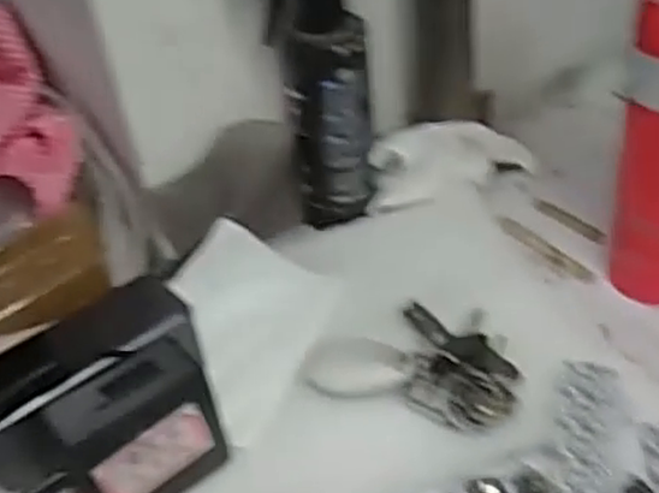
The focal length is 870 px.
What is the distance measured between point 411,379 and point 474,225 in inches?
6.22

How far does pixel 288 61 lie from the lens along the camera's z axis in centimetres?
55.4

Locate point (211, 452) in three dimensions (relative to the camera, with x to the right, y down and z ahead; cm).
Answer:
(-6.0, 10.5, 44.0)

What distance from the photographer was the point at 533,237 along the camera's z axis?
23.30 inches

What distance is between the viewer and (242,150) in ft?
1.81

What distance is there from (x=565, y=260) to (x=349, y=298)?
5.76 inches

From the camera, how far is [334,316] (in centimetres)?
53.2

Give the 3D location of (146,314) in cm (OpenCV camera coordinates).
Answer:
(-10.3, 3.8, 48.5)

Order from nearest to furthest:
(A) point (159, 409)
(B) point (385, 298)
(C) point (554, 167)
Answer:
1. (A) point (159, 409)
2. (B) point (385, 298)
3. (C) point (554, 167)

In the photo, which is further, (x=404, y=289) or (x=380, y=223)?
(x=380, y=223)

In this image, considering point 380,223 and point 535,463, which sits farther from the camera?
point 380,223

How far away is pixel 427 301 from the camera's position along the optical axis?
20.93 inches

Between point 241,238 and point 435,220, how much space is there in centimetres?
13.6

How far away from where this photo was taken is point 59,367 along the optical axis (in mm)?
467

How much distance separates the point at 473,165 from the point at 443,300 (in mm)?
124

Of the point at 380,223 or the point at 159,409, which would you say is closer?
the point at 159,409

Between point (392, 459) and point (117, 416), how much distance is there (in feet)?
0.47

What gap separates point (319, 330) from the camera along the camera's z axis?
52.5 centimetres

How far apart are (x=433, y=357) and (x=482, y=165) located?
0.19 m

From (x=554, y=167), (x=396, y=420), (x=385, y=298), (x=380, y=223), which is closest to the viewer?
(x=396, y=420)

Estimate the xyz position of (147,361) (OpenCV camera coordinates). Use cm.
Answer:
(-8.9, 5.6, 42.0)

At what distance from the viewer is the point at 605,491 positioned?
41.8 centimetres

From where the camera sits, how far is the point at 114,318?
0.48 meters
